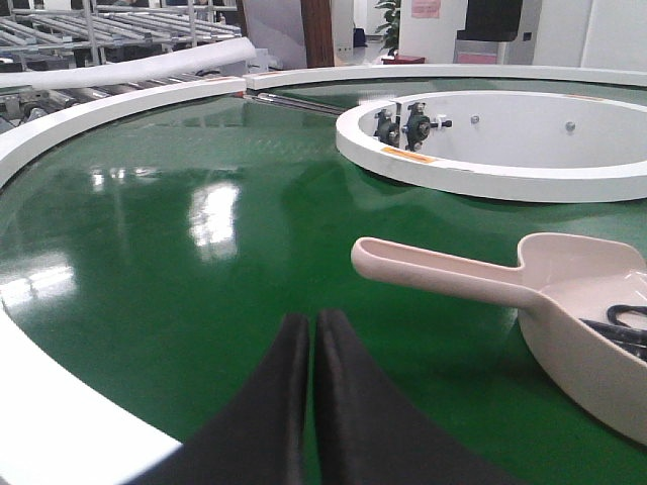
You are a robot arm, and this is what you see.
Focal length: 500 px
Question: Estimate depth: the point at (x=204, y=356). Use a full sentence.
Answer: The camera is separated from the point at (x=204, y=356) by 0.365 meters.

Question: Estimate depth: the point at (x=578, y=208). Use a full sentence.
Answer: The camera is separated from the point at (x=578, y=208) by 0.603 meters.

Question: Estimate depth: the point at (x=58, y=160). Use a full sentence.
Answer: The camera is separated from the point at (x=58, y=160) by 0.809 meters.

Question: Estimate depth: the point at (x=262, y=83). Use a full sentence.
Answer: The camera is separated from the point at (x=262, y=83) by 1.425 meters.

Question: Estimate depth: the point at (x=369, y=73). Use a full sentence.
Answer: The camera is separated from the point at (x=369, y=73) by 1.607 meters.

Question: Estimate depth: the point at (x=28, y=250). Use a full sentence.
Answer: The camera is separated from the point at (x=28, y=250) by 0.518 meters.

